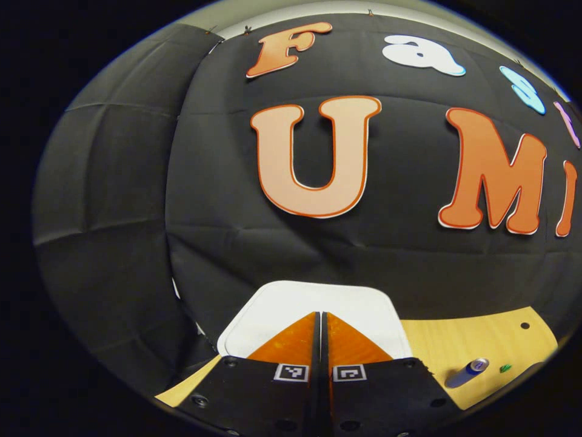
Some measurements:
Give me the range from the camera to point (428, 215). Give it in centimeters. 37.1 centimeters
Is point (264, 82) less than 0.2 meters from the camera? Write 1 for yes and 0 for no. 0
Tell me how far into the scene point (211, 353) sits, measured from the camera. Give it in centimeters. 68.8 centimeters
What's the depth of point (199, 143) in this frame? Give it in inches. 22.0 inches
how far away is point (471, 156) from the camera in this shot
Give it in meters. 0.279 meters
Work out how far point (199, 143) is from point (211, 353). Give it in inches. 41.2 inches
